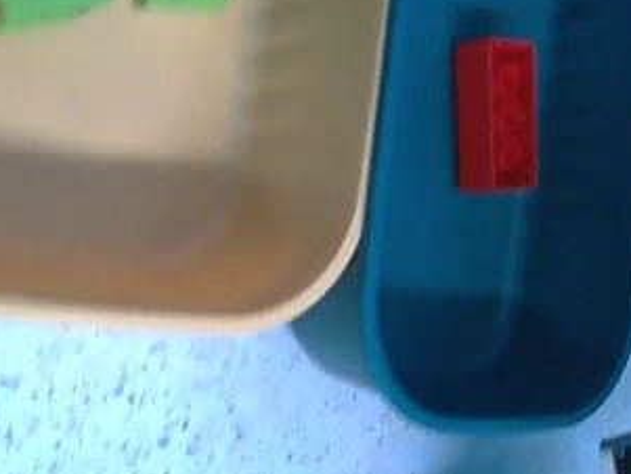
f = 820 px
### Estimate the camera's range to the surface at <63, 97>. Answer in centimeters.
Roughly 26 cm from the viewpoint.

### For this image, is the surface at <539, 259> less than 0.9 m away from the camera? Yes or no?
Yes

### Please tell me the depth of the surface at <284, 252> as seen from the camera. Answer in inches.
Around 11 in.

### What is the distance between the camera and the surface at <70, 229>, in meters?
Roughly 0.27 m from the viewpoint.

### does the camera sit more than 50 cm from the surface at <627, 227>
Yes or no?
No

